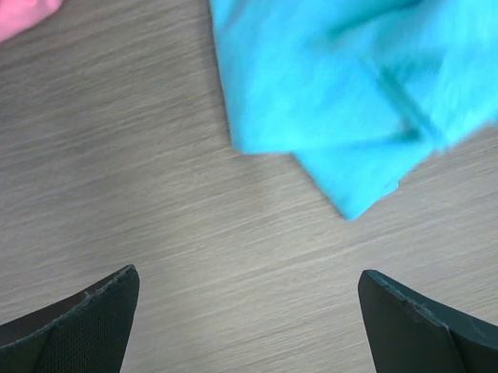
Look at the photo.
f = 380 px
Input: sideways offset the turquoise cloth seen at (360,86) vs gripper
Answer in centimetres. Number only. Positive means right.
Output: 8.3
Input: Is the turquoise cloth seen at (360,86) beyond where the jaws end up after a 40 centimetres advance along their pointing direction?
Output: No
